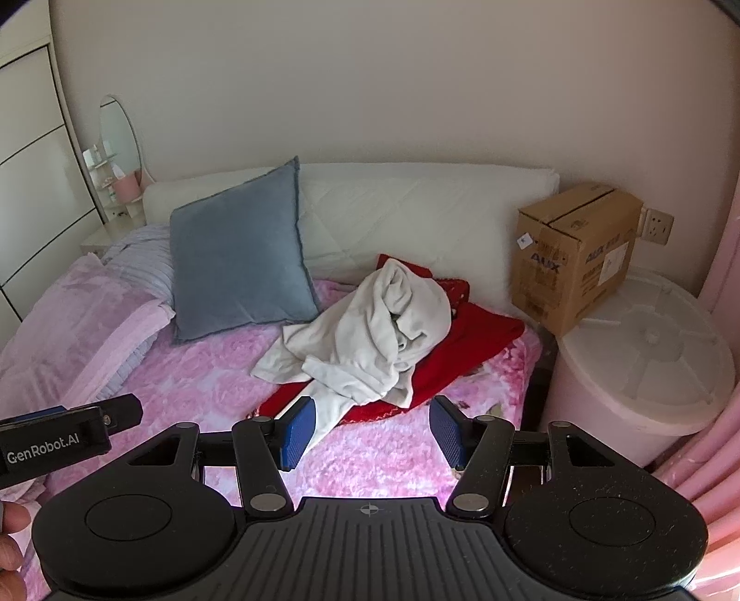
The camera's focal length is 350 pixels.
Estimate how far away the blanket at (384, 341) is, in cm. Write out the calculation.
Physical span ≈ 38.3 cm
Opposite edges: (301, 395), (449, 301)
Apparent span = √((449 − 301)² + (395 − 301)²) = 175 px
Depth = focal length × physical span / apparent span = 350 × 38.3 / 175 = 76.6 cm
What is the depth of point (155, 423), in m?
0.709
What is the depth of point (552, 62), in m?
0.545
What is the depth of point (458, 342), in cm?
74.2
